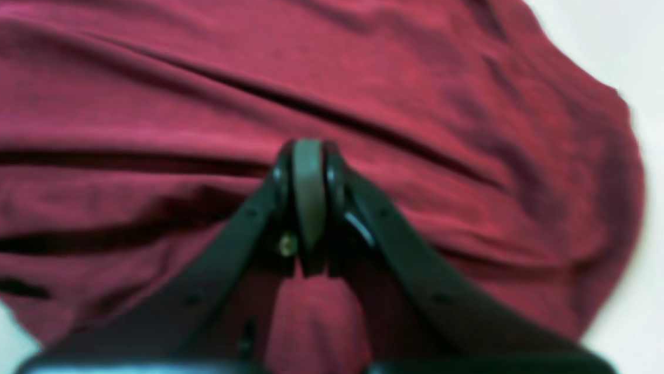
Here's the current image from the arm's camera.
does the camera sit more than 300 mm from the point at (603,293)
Nope.
In this picture, how far from the camera is the point at (587,80)?
215 mm.
distance the point at (587,80) and the point at (603,293)
134 mm.
Please give distance of the point at (534,213) from the point at (618,107).
92 mm.
Estimate the camera's range to the point at (309,197).
93 mm.
Report the depth value at the point at (339,28).
215 mm.
